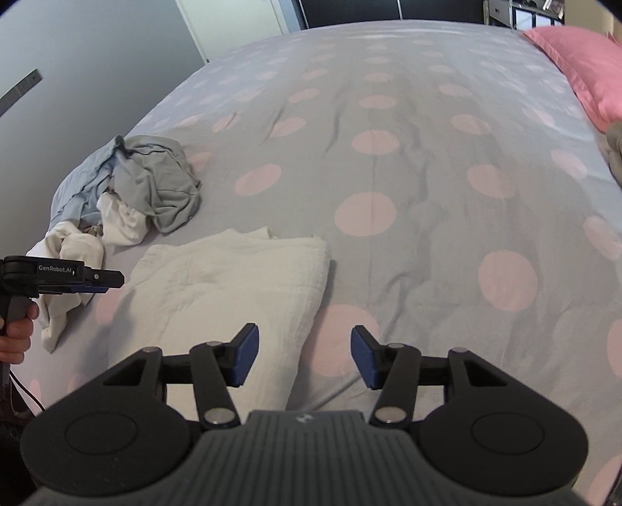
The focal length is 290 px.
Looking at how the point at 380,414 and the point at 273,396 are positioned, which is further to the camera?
the point at 273,396

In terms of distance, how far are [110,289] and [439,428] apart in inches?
18.03

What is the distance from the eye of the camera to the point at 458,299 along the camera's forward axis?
0.801 feet

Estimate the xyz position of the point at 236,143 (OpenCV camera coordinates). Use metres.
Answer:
(-0.129, -0.224, 0.505)

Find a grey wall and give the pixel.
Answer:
[78,58]

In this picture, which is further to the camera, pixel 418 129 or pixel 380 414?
pixel 418 129

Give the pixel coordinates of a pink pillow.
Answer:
(583, 66)

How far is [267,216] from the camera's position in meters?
0.363

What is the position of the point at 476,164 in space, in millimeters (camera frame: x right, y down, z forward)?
(233, -134, 334)

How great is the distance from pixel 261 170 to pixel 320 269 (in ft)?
0.768

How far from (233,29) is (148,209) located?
2408 mm

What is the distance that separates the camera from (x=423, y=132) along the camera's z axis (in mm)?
398

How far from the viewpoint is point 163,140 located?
45.0cm

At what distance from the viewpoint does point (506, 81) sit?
46.6 cm

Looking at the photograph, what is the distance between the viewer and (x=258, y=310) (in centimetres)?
24.5

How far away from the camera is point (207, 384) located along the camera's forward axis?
7.0cm

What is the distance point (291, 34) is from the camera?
1118mm

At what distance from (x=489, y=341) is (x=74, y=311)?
57.3cm

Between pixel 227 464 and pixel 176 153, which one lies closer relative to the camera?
pixel 227 464
